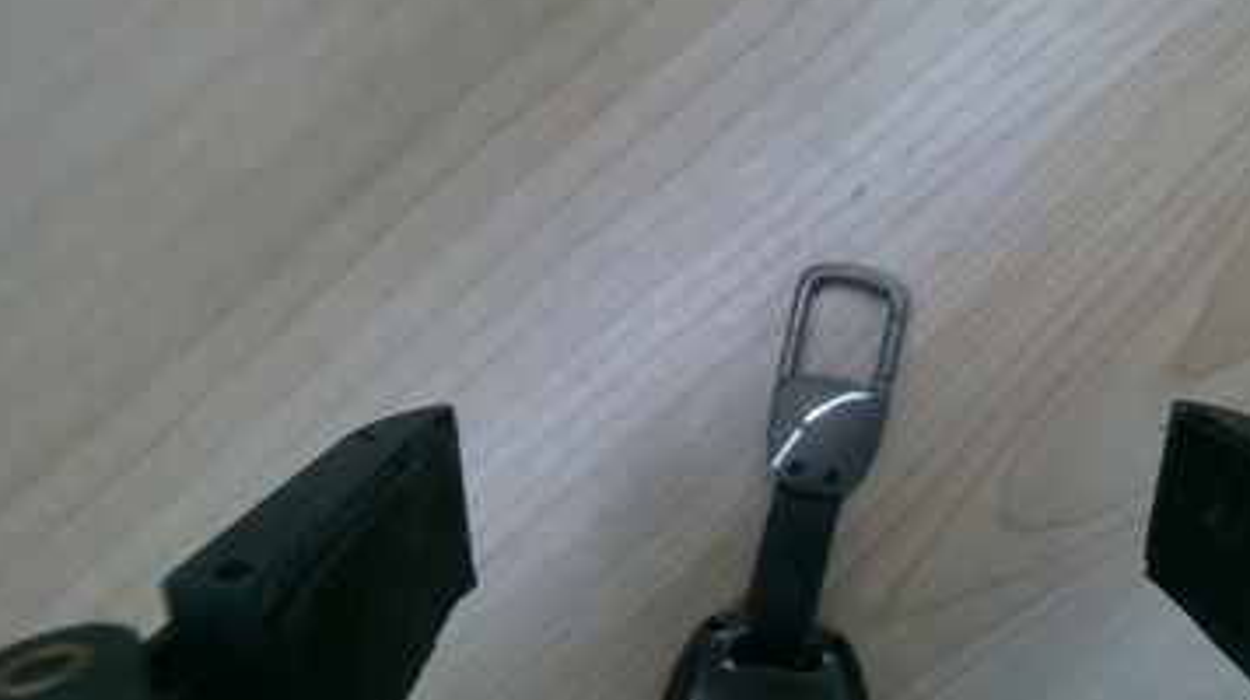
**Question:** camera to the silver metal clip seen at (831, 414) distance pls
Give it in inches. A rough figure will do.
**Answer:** roughly 5 inches

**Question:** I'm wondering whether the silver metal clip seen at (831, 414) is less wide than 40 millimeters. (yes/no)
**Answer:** yes

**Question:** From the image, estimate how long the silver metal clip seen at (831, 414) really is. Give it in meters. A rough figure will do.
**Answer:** roughly 0.04 meters

